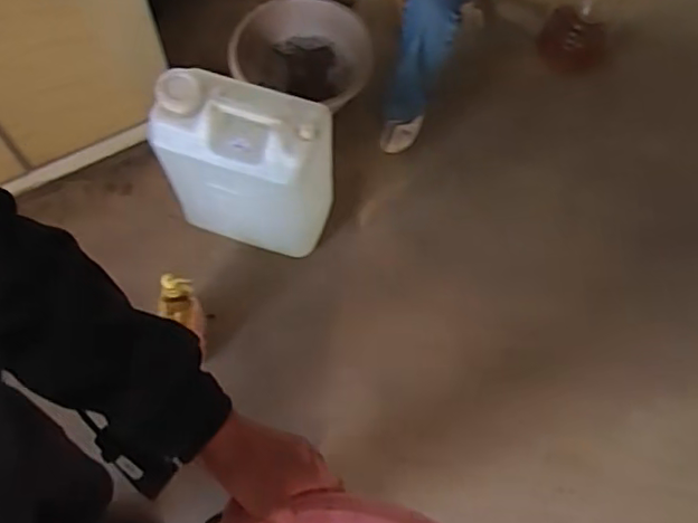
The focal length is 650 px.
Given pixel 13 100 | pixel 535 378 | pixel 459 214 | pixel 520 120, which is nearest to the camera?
pixel 13 100

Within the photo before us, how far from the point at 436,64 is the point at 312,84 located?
0.393 m

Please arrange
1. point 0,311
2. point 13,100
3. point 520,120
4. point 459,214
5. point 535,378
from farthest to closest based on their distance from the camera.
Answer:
point 520,120
point 459,214
point 535,378
point 13,100
point 0,311

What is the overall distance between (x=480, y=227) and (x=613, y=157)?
51.2 cm

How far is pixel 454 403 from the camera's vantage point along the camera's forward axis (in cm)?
149.5

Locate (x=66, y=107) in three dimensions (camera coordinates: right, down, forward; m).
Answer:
(-0.622, -0.339, 1.432)

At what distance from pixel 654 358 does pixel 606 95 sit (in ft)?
2.679

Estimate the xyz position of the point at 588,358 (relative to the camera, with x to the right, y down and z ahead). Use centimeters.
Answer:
(57.4, 23.2, 155.6)

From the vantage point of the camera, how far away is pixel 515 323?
1587mm

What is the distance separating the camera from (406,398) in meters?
1.493

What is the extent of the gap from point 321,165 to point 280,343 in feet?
1.428

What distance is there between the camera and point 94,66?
1.404 meters

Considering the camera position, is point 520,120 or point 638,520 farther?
point 520,120

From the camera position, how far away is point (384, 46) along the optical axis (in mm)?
1753

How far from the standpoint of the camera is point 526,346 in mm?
1559

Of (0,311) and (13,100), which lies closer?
(0,311)

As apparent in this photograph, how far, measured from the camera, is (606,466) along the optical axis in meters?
1.426

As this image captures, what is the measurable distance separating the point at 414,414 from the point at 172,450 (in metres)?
1.014

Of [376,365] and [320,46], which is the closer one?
[376,365]

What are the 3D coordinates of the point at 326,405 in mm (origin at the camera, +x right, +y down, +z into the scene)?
(-52, 323, 1461)

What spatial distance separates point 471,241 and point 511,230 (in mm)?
127

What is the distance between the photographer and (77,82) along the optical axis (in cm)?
140.6

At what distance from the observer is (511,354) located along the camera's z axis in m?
1.550
